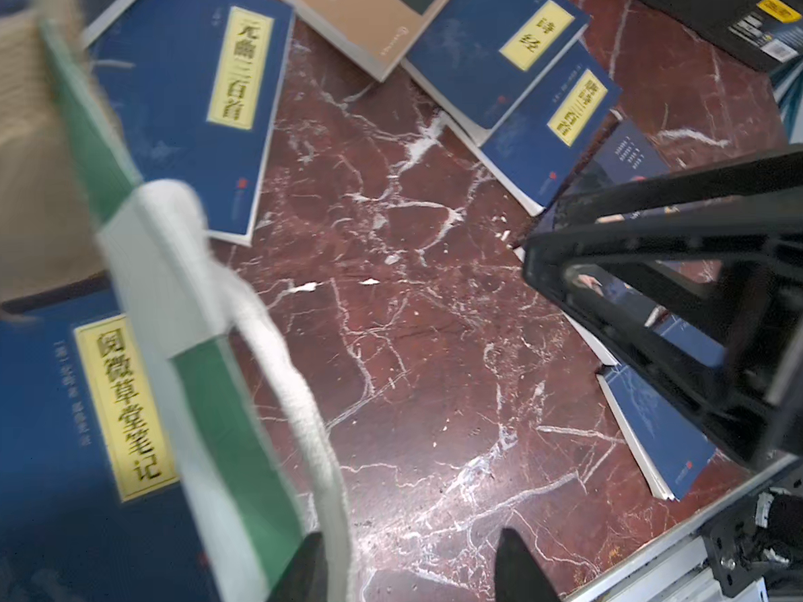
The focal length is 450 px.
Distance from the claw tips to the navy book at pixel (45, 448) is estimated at 0.242 meters.
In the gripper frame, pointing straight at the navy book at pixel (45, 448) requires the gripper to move down.
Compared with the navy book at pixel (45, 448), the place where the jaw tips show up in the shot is lower.
